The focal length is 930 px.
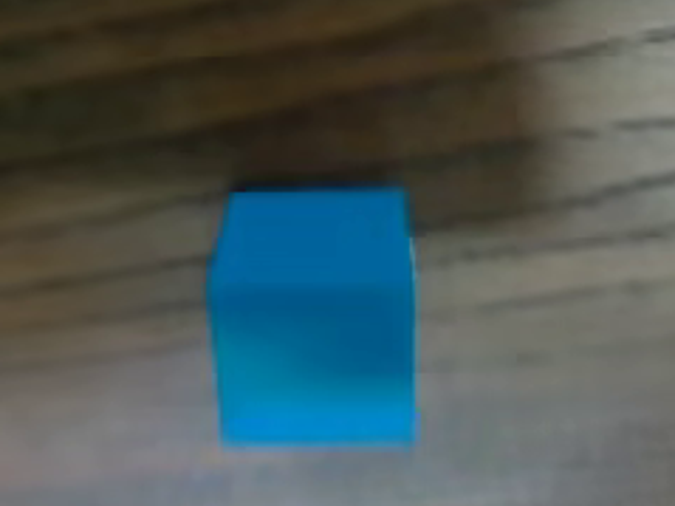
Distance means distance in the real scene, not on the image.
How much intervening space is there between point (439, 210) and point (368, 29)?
29 mm

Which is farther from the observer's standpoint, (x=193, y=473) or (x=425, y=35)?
(x=193, y=473)

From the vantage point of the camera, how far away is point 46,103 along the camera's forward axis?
0.130 meters

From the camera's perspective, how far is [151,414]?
6.08 inches

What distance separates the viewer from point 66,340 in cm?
14.8

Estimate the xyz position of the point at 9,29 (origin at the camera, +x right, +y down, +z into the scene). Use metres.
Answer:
(-0.045, -0.030, 0.125)

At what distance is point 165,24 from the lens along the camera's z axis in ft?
0.408

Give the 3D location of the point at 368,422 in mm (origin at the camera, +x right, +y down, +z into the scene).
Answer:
(4, 22, 123)

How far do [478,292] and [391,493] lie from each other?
4.2 centimetres

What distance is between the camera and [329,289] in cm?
11.5

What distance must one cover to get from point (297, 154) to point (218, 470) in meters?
0.060

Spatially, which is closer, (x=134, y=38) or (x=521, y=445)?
(x=134, y=38)

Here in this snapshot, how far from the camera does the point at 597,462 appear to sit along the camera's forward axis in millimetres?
160

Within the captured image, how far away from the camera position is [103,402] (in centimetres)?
15.3

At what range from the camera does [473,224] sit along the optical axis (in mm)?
139

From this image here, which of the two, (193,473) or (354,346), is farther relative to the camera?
(193,473)

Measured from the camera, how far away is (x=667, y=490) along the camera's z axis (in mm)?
163

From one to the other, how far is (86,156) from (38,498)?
0.066 meters

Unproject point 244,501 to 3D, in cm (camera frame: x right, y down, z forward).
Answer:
(-1.6, 4.3, 16.3)

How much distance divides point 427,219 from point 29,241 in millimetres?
60

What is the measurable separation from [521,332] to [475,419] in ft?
0.060
